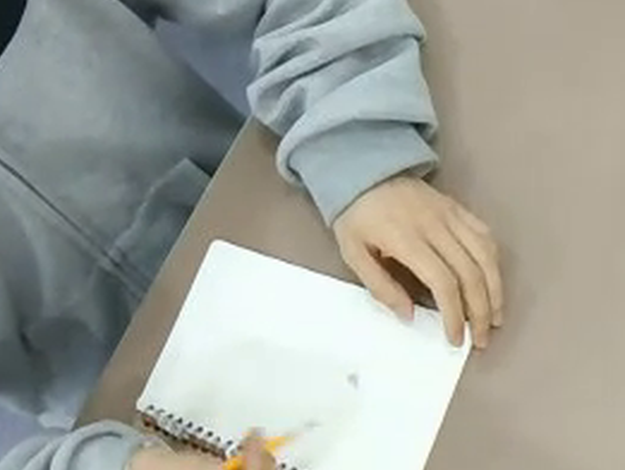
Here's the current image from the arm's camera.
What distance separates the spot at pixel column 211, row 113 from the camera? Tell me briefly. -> 74.2 centimetres from the camera.
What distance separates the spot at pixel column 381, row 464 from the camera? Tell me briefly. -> 55.1 centimetres from the camera.
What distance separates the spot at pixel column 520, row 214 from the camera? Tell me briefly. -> 59.0 centimetres from the camera.
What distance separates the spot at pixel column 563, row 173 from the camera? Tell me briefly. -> 59.0 centimetres from the camera.
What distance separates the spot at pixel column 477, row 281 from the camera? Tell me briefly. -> 54.0 centimetres from the camera.
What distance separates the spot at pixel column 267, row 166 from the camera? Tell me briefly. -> 66.2 centimetres from the camera.
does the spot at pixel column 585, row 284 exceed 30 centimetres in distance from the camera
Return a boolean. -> True
